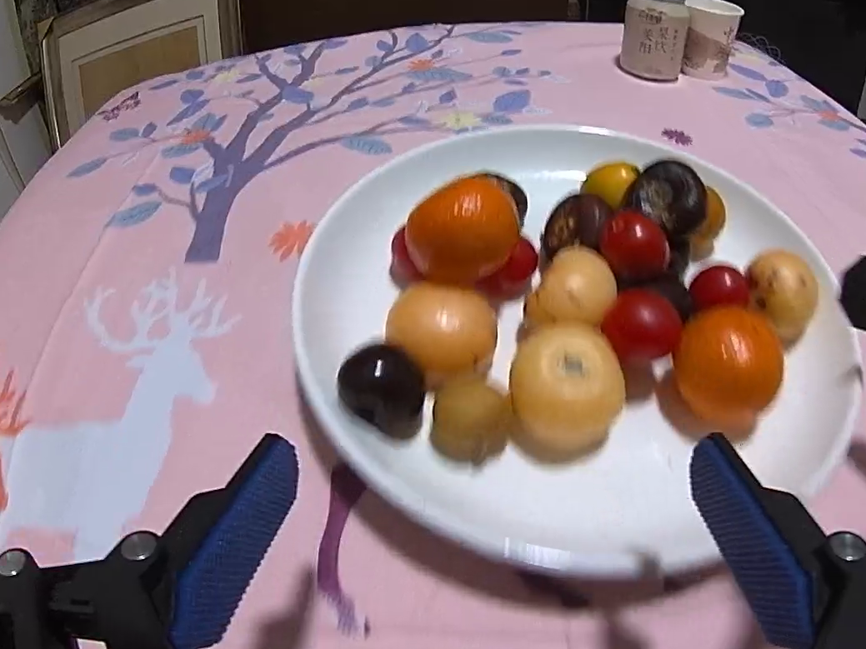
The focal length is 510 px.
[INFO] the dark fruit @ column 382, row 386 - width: 0.031 m
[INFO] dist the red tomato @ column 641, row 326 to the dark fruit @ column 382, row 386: 0.095 m
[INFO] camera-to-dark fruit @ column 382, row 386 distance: 0.167 m
